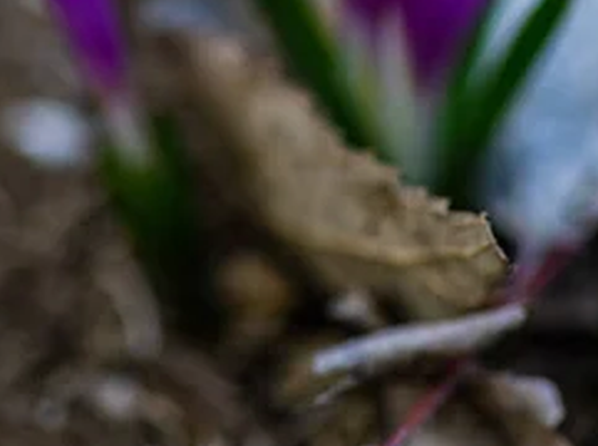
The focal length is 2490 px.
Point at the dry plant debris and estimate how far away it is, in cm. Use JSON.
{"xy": [338, 196], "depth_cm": 22.8}
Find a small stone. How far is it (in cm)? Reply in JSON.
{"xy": [48, 132], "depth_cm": 26.2}
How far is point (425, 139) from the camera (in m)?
0.23
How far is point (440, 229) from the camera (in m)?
0.21
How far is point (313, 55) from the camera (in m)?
0.24
